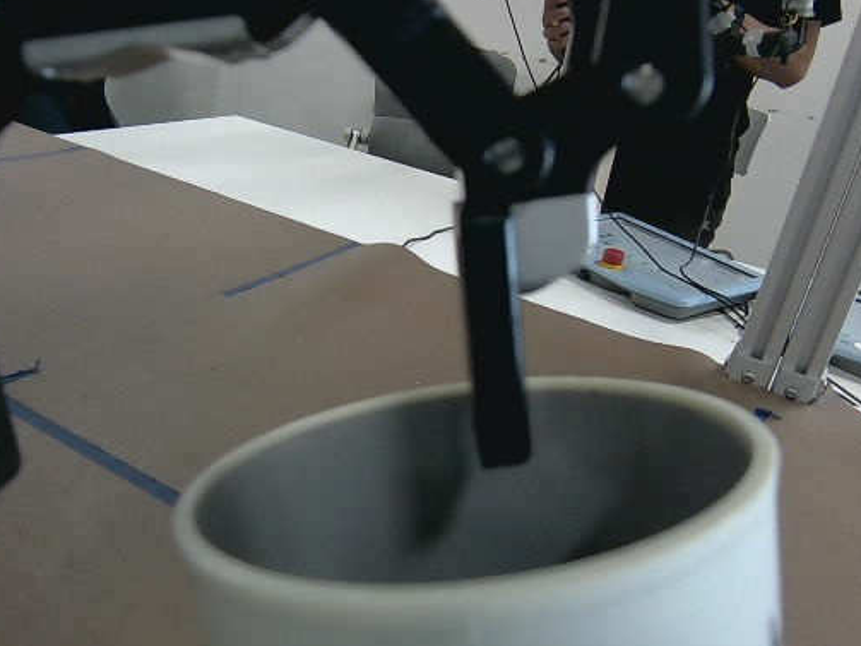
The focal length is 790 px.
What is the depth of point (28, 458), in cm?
42.0
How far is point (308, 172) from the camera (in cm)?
138.0
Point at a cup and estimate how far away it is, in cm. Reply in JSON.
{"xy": [406, 598], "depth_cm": 8.7}
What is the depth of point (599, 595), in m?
0.088
